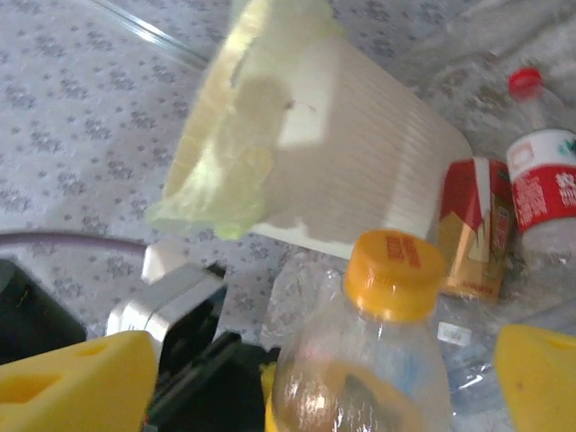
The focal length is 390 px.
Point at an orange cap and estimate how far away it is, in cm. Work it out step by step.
Pixel: (395, 272)
Edge pixels: (349, 261), (438, 291)
Span in the image = sqrt((438 - 349)^2 + (291 - 261)^2) = 94 px
Physical span: about 2.9 cm
Depth = focal length * physical span / span in the image = 390 * 2.9 / 94 = 12.0 cm
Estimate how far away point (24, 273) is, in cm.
19.4
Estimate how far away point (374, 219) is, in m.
0.41
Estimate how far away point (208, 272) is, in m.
0.18
